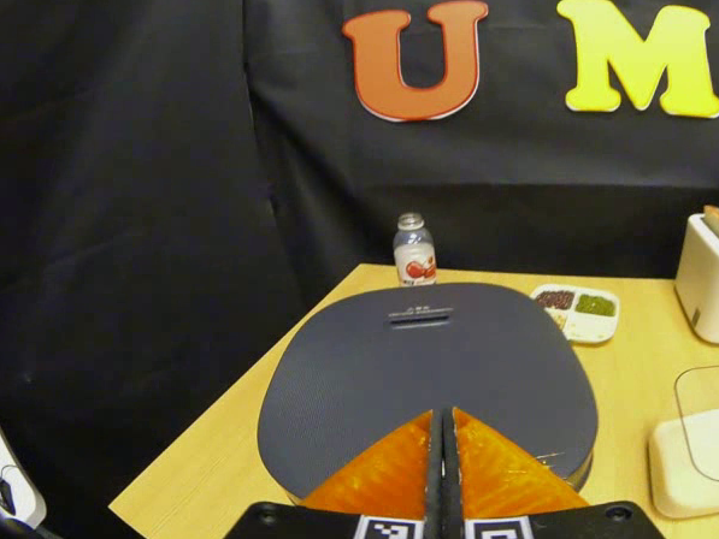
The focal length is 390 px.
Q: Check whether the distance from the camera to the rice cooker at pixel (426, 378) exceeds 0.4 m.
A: No
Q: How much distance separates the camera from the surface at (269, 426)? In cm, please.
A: Maybe 19.0 cm.
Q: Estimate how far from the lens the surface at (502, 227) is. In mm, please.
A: I'd estimate 773 mm.
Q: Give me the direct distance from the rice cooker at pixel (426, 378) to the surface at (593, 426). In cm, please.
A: Straight line: 9.6 cm.
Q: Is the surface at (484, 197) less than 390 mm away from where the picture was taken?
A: No
